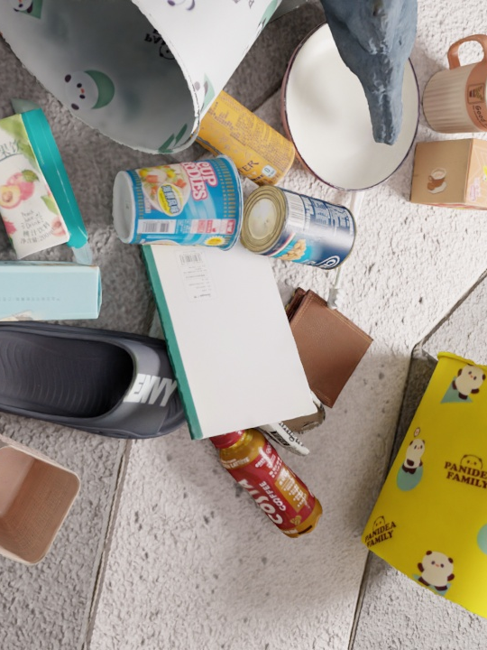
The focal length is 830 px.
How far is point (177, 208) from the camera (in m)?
0.77
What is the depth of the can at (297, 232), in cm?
89.8
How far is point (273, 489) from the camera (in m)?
0.91
